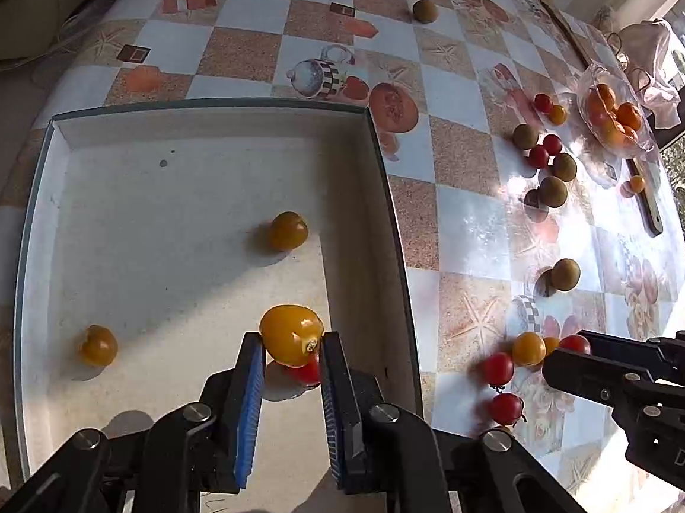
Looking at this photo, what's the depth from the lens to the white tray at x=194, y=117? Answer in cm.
21.5 cm
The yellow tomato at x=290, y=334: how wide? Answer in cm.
2.0 cm
